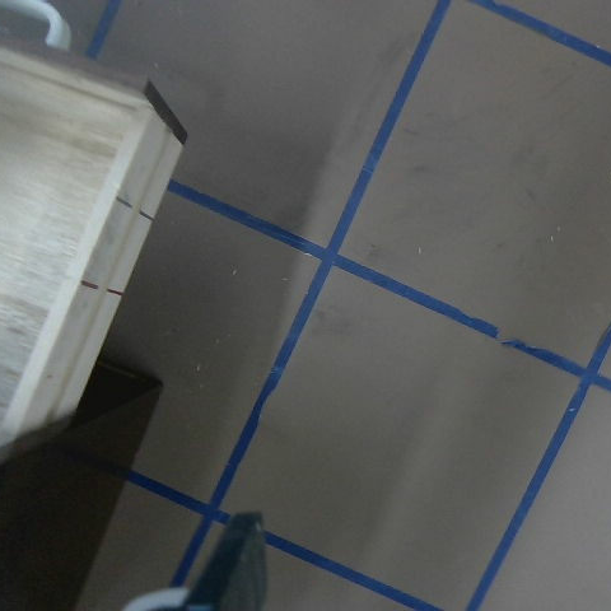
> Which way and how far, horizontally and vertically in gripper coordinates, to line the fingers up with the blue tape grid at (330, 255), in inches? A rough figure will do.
Aligning the claw with the blue tape grid at (330, 255) in the tool frame takes 3 in to the left and 3 in up.
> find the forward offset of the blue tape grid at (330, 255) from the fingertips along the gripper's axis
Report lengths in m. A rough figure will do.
To be level with the blue tape grid at (330, 255), the gripper must still advance 0.33 m.
